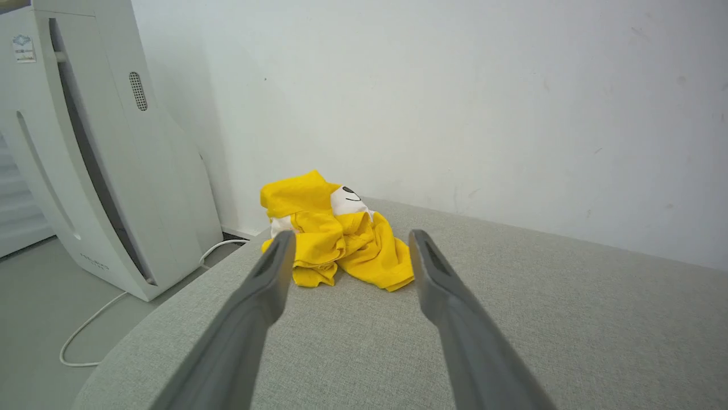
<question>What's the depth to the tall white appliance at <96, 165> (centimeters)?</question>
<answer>61.6 cm from the camera.</answer>
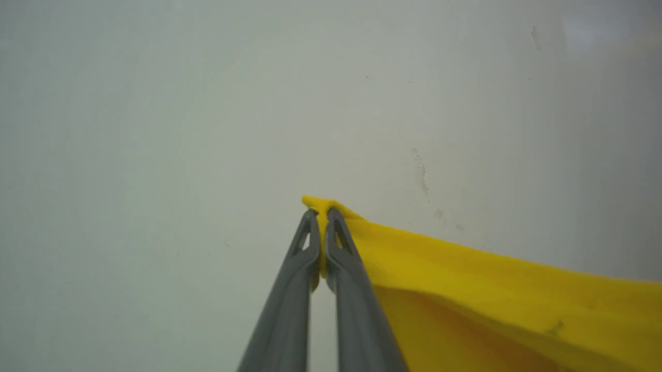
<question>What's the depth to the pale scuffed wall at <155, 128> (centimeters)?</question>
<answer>44.0 cm from the camera.</answer>
